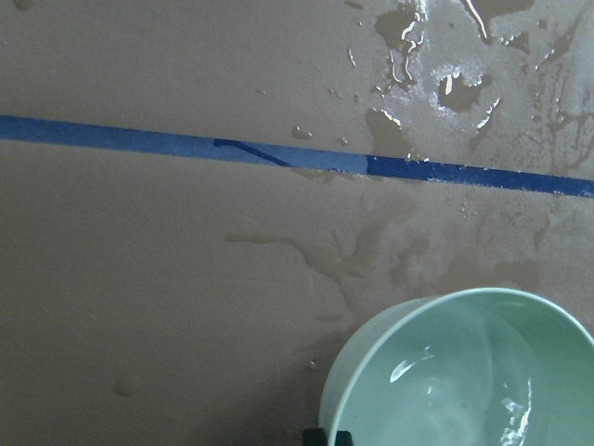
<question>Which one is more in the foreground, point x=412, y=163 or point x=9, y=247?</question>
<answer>Point x=9, y=247.</answer>
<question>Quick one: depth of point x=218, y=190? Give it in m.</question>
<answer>Approximately 0.195 metres.</answer>
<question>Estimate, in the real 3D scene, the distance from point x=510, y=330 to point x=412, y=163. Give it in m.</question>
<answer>Approximately 0.091 metres.</answer>
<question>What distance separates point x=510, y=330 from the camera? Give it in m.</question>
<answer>Approximately 0.198 metres.</answer>
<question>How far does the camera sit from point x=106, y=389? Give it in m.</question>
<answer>Approximately 0.179 metres.</answer>
